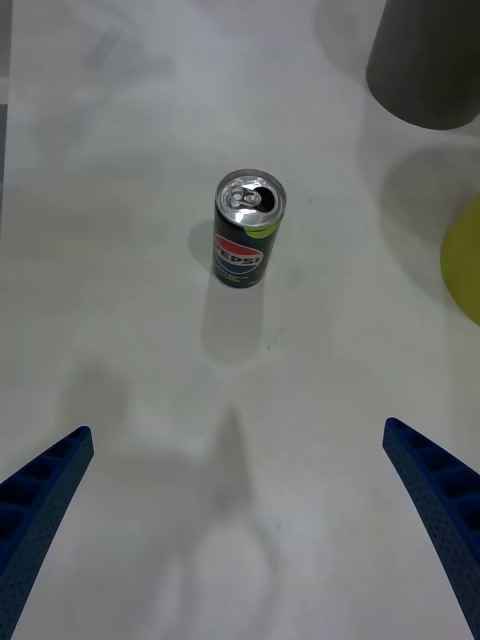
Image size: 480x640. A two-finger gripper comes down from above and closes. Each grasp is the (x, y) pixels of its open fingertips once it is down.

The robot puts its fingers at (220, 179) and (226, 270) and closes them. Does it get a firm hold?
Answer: Yes

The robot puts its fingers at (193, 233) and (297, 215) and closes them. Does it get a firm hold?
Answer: Yes

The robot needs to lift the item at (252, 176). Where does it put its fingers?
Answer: [[200, 212], [291, 232]]

